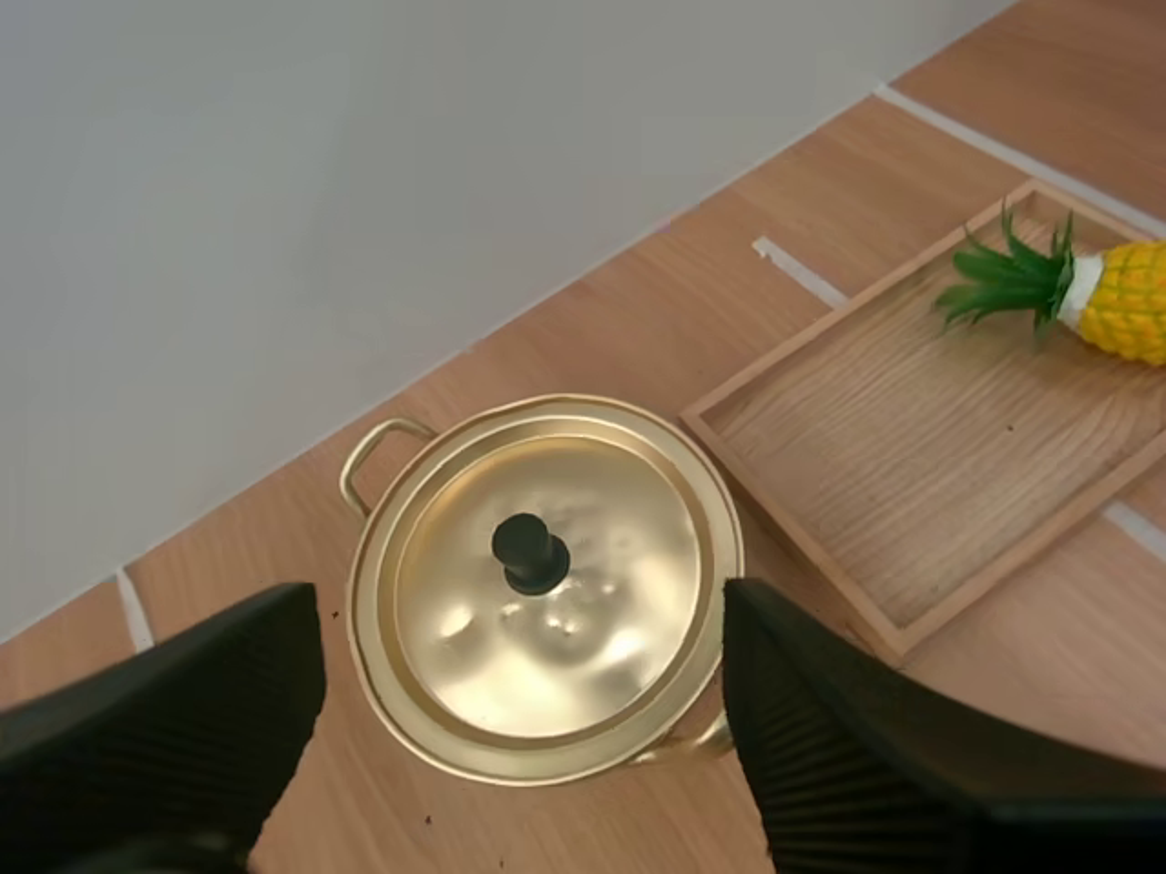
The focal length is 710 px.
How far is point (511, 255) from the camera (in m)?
0.440
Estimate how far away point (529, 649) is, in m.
0.279
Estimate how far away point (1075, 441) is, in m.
0.342
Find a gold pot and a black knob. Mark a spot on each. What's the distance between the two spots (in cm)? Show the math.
Gold pot: at (549, 587), depth ≈ 28.4 cm
Black knob: at (531, 552), depth ≈ 27.2 cm
Gap in the image plane ≈ 1.7 cm
Depth gap = 28.4 − 27.2 = 1.2 cm
Straight-line distance = √(gap in the image plane² + depth gap²) = √(1.7² + 1.2²) = 2.1 cm
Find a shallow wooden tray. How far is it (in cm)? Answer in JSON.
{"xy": [875, 457], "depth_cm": 36.0}
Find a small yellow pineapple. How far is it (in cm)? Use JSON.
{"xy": [1094, 294], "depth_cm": 33.0}
